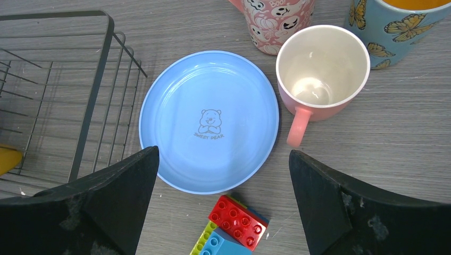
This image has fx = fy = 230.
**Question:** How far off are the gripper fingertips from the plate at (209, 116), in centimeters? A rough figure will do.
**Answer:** Roughly 19 centimetres

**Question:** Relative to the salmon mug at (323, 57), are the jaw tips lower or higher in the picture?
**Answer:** Lower

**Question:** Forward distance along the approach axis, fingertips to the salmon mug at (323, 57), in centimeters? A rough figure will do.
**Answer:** Roughly 14 centimetres

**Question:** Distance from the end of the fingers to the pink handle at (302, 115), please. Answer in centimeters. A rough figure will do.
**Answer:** Roughly 10 centimetres

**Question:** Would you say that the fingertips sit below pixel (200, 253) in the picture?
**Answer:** No

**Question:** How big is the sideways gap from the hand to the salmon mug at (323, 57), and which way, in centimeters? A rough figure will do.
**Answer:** 11 centimetres to the right

